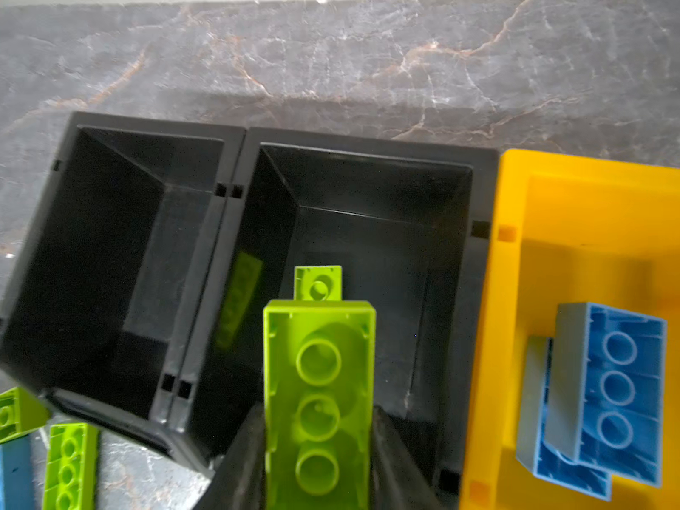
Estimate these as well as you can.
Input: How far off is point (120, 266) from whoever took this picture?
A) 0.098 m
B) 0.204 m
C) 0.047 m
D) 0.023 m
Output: B
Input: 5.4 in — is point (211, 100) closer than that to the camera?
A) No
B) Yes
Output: A
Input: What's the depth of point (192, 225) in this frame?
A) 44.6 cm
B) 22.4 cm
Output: B
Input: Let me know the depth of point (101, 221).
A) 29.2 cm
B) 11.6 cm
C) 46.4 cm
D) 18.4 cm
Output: D
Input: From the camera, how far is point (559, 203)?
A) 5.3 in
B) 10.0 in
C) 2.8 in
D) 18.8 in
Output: A
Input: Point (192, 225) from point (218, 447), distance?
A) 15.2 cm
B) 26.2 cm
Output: A
